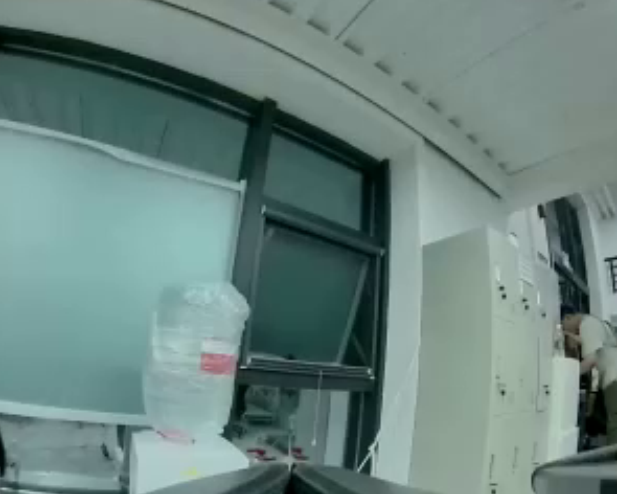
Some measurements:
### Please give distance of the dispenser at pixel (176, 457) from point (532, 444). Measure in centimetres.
180.2 cm

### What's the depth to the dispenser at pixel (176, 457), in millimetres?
635 mm

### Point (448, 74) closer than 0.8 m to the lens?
no

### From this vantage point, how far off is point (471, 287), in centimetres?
145.8 cm

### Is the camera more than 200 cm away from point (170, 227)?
no

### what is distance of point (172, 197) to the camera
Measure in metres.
1.473 m

